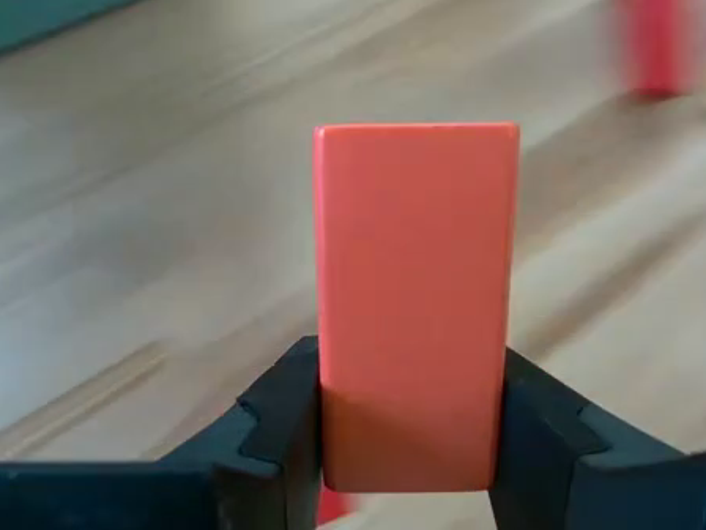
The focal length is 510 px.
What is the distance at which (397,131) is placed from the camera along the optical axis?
0.075 metres

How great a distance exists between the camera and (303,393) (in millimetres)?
79

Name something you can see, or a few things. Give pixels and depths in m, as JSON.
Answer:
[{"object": "orange-red block", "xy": [412, 305], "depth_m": 0.078}]

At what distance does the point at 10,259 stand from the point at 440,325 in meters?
0.139

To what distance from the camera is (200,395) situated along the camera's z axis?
0.567ft

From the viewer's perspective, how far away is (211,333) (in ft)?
0.572

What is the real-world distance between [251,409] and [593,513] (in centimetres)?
4.5

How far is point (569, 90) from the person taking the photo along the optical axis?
0.234 meters

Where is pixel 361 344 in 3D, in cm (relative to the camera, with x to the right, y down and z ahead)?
(0.1, 1.2, 7.9)

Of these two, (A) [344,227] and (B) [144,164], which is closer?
(A) [344,227]

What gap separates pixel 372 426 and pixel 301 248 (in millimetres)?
112

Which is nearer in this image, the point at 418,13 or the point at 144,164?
the point at 144,164

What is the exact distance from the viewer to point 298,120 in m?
0.186

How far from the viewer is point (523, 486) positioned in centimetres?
7.4

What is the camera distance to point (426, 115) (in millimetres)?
206

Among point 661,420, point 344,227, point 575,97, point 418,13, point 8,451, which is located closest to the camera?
point 344,227

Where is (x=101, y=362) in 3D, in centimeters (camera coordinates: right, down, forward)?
(-8.0, 3.1, 16.2)

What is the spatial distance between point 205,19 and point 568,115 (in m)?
0.161
